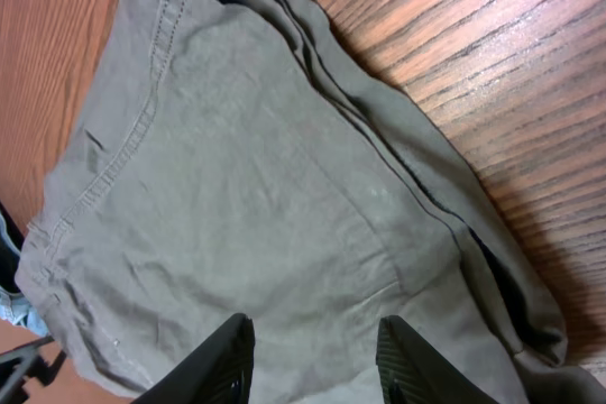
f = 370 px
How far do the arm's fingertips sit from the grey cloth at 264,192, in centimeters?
Approximately 11.7 cm.
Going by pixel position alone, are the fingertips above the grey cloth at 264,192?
No.
